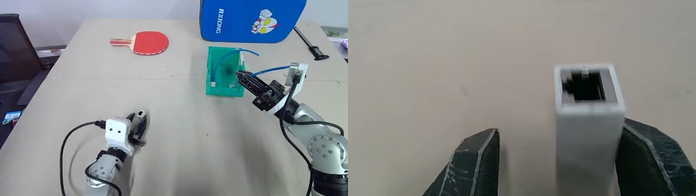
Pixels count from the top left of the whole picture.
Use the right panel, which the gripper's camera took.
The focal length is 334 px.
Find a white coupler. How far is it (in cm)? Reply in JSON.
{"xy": [590, 125], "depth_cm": 8.3}
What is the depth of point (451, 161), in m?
0.076
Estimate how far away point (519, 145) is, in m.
0.117
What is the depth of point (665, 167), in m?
0.069
